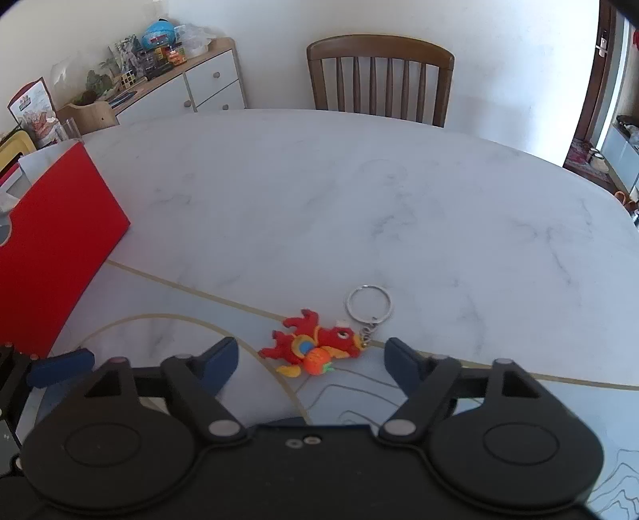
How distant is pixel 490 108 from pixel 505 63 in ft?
0.60

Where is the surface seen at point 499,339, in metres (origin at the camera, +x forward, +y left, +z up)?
(0.160, -0.119, -0.042)

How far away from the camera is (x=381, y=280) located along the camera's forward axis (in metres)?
0.20

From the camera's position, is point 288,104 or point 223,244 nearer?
point 223,244

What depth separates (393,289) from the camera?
19.1 centimetres

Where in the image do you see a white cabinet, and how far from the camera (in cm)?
[192, 84], 74.1 cm

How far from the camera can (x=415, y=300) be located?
0.605 feet

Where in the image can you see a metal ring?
(370, 303)

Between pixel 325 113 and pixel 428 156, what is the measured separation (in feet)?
0.53

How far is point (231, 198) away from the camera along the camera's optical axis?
0.27 m

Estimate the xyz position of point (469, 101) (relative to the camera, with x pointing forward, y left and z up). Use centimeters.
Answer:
(78.4, -53.1, 58.5)

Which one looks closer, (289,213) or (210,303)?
(210,303)

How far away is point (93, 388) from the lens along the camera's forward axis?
0.06m

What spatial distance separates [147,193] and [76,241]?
0.12 m

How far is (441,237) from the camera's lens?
21.4 cm

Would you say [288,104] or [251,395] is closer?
[251,395]

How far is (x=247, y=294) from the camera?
0.660ft

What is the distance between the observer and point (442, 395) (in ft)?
0.22

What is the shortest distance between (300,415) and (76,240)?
236 millimetres
